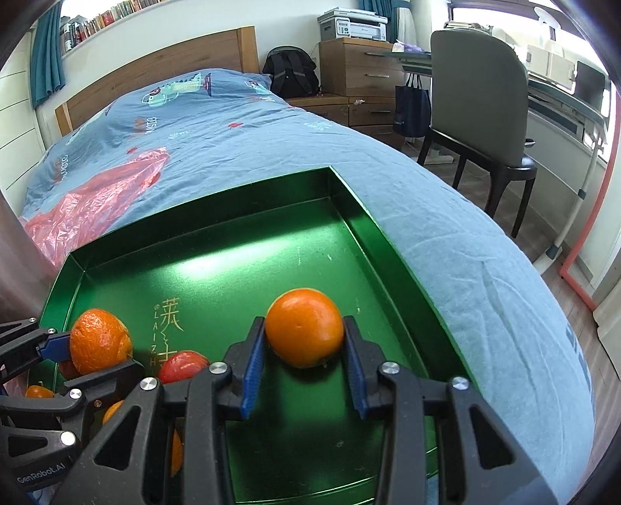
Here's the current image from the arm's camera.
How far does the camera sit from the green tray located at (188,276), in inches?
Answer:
6.6 in.
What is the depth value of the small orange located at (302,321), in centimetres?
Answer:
9.8 cm.
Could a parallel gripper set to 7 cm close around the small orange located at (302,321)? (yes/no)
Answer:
Yes.
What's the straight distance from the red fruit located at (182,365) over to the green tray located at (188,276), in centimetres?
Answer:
9.0 cm.
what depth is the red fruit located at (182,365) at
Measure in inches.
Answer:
3.6 in.
